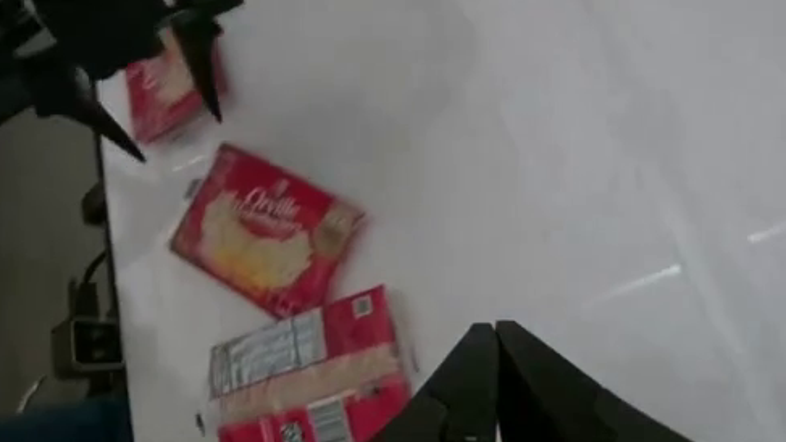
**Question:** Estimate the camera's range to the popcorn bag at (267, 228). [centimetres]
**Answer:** 41.2 cm

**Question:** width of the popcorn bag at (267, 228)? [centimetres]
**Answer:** 10.2 cm

